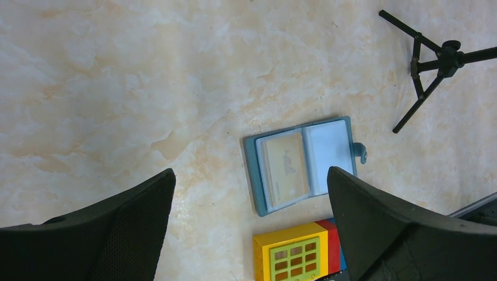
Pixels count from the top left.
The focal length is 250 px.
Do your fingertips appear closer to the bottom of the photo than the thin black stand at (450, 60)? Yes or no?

Yes.

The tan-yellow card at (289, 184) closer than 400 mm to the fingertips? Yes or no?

Yes.

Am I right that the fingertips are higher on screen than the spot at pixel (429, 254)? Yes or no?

Yes.

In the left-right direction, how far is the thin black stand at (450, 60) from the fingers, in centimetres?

27.6 cm right.

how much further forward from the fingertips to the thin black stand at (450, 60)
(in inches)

9.0 in.

